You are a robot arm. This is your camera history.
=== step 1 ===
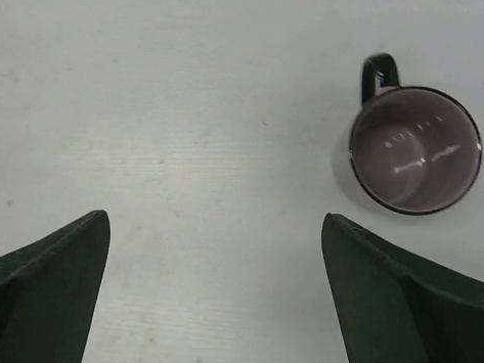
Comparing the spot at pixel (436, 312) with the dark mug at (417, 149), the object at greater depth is the dark mug at (417, 149).
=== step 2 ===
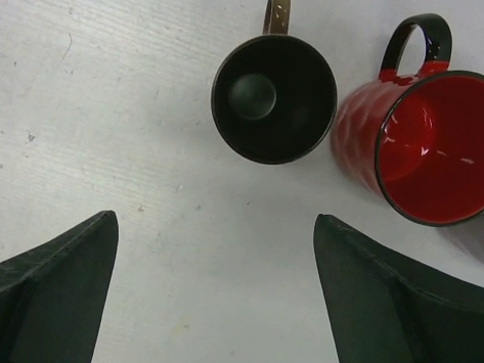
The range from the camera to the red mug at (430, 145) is 0.303 m.
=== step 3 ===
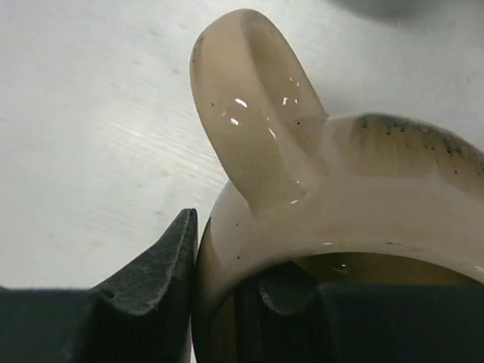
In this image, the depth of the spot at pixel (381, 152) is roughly 0.094 m.
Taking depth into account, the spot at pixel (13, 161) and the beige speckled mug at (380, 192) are 0.255 m apart.
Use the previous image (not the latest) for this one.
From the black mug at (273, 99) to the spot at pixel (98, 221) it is 0.187 m.
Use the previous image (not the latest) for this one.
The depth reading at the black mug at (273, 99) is 0.285 m.
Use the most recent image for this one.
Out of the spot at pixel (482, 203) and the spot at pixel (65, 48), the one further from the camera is the spot at pixel (65, 48).
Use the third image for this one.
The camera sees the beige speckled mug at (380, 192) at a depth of 0.085 m.
